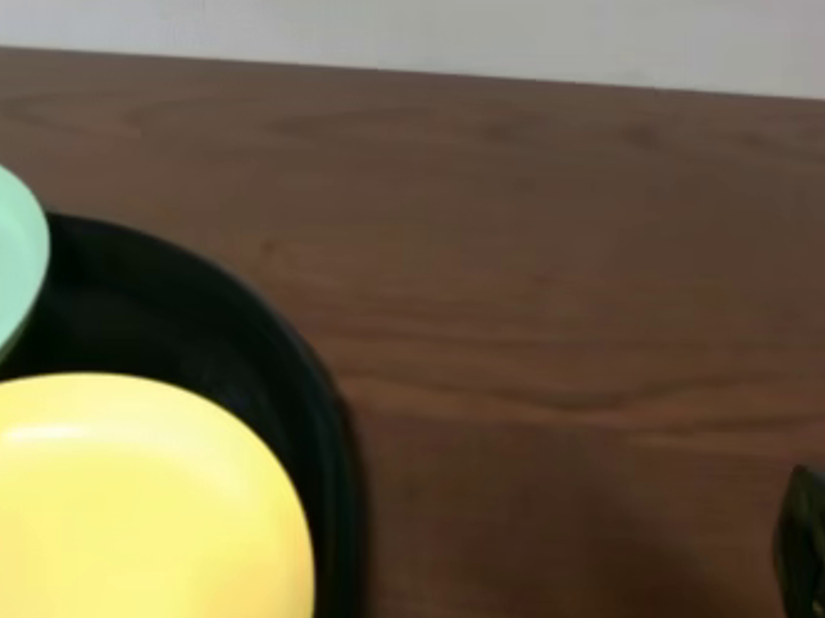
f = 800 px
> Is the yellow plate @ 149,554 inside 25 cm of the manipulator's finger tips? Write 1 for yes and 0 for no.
1
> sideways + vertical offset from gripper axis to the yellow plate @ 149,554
left by 7.4 cm; down by 13.2 cm
